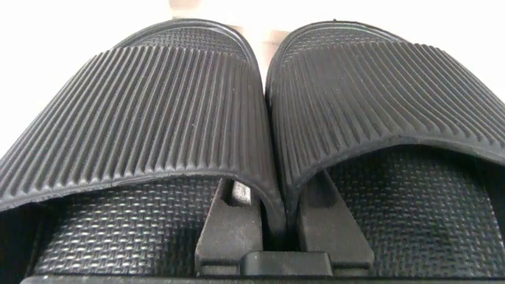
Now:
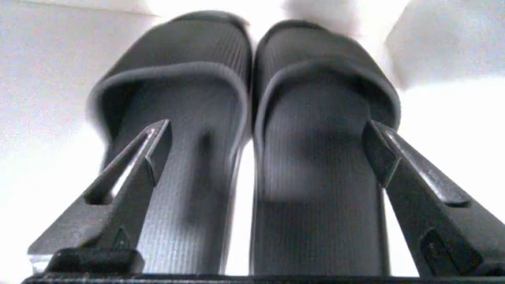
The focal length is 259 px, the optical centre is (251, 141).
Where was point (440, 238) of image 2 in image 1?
on the gripper
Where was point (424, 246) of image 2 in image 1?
on the gripper
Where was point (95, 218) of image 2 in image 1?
on the gripper
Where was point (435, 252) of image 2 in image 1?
on the gripper
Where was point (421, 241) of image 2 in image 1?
on the gripper
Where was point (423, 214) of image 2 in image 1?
on the gripper
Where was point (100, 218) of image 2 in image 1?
on the gripper
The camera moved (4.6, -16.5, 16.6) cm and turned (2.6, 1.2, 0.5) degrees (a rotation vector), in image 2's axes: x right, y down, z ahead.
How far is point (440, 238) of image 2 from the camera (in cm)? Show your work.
Same point in image 1: it moves with the camera, so can't triangulate
Depth ≈ 7.5 cm
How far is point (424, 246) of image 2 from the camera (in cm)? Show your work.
Same point in image 1: it moves with the camera, so can't triangulate
Depth ≈ 8.2 cm
